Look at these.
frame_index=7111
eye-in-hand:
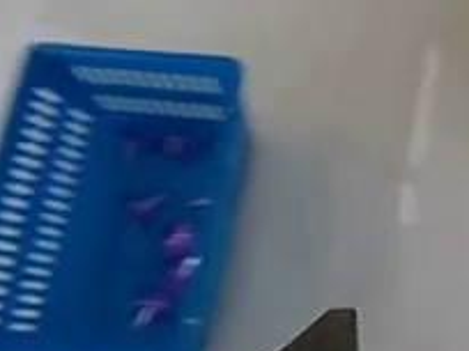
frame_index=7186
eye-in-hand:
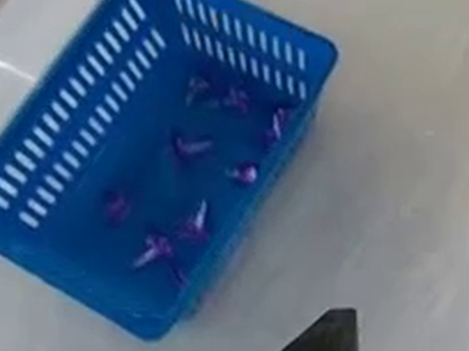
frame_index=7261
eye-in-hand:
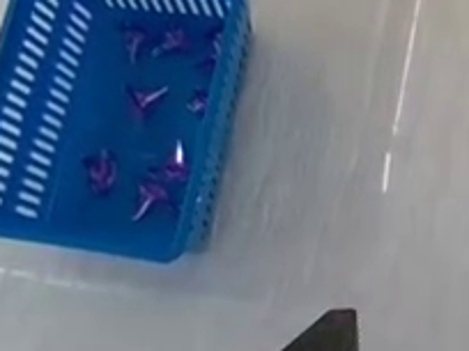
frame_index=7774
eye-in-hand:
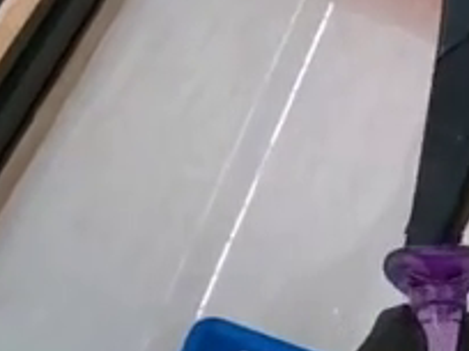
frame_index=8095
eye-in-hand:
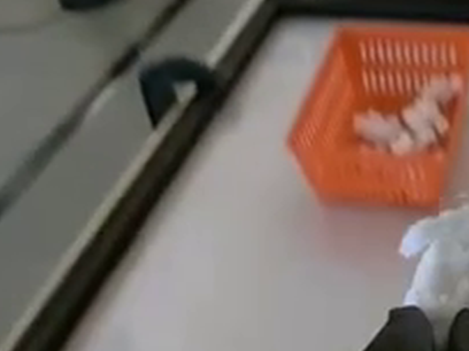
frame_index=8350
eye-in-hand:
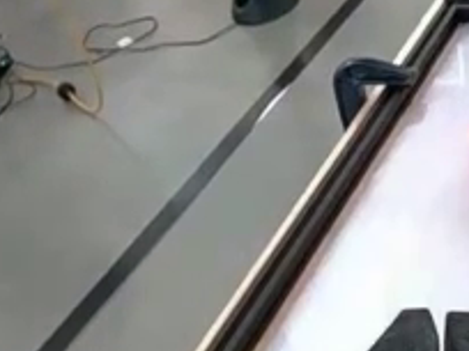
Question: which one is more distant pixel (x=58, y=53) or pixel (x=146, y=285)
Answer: pixel (x=58, y=53)

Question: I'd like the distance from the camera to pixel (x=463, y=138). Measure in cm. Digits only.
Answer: 60.8

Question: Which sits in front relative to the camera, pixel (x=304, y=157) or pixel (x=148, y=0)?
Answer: pixel (x=304, y=157)

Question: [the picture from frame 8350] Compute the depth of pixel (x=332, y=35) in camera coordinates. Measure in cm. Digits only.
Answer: 271.0

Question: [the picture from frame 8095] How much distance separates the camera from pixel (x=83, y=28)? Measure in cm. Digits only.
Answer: 275.5

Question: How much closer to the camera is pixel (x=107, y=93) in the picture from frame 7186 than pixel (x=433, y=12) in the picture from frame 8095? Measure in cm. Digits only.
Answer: 29.0

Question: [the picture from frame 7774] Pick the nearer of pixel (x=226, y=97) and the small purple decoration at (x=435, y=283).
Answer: small purple decoration at (x=435, y=283)

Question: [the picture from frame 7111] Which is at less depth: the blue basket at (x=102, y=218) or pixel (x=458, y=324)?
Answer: pixel (x=458, y=324)

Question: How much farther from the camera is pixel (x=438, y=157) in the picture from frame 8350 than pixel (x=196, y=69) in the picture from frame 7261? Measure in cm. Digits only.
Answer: 19.2

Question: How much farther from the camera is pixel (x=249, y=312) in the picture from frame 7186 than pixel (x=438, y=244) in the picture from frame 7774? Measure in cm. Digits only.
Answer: 24.6

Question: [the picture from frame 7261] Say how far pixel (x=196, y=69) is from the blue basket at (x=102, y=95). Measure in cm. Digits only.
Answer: 5.3

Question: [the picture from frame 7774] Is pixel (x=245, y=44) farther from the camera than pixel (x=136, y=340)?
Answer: Yes

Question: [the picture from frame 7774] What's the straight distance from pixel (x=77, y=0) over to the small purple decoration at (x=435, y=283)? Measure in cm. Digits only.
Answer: 32.1

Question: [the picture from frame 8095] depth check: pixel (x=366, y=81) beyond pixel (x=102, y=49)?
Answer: No

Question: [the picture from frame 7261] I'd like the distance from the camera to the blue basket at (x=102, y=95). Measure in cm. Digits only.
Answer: 41.9

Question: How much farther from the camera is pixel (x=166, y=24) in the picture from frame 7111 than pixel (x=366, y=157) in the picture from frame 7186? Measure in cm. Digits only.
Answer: 6.1

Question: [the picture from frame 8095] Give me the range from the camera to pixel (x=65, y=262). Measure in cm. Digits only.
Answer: 52.4

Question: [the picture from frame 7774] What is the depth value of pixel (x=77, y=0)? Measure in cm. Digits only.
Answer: 39.2

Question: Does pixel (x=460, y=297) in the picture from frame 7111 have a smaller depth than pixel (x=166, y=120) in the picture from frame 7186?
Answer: Yes

